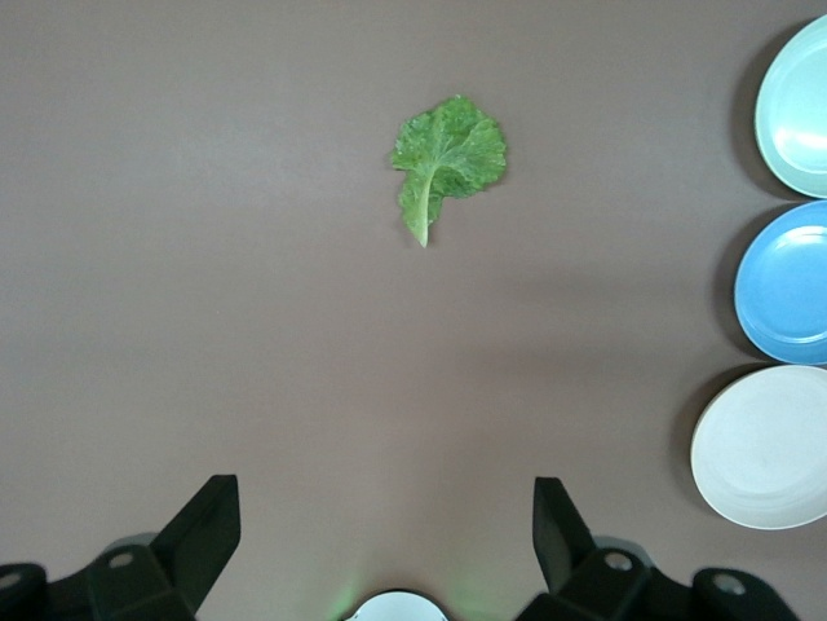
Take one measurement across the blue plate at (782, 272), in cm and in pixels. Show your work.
Actual size ~ 17.5 cm
Edge pixels: (780, 216), (780, 360)
Size in pixels = 360 - 216 = 144 px
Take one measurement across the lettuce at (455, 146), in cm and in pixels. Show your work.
Actual size ~ 14.0 cm
Edge pixels: (398, 200), (488, 116)
Size in pixels = sqrt((488 - 398)**2 + (200 - 116)**2) = 123 px
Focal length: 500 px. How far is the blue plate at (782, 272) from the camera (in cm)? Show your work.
Distance = focal length * actual size / size in pixels = 500 * 17.5 / 144 = 60.8 cm
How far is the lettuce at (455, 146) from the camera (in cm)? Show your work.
Distance = focal length * actual size / size in pixels = 500 * 14.0 / 123 = 56.9 cm
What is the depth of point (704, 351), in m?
0.635
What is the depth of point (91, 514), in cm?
70.5
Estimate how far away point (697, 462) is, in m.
0.645
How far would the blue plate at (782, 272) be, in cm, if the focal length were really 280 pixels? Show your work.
Distance = focal length * actual size / size in pixels = 280 * 17.5 / 144 = 34.0 cm
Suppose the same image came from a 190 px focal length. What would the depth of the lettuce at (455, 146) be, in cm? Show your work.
Distance = focal length * actual size / size in pixels = 190 * 14.0 / 123 = 21.6 cm
